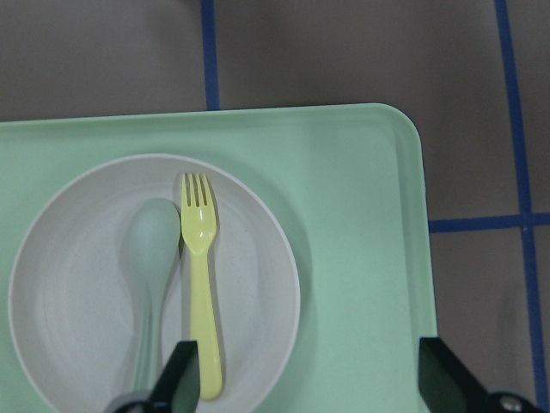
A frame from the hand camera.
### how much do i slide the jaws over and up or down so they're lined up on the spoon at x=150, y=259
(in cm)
left: 10.1 cm, up: 0.9 cm

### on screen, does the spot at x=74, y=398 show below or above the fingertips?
below

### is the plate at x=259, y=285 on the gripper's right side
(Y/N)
N

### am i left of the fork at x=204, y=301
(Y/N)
N

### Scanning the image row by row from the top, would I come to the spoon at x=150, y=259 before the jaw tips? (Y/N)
Y

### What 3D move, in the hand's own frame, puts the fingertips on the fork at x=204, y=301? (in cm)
left: 6.6 cm, down: 2.3 cm, forward: 12.6 cm

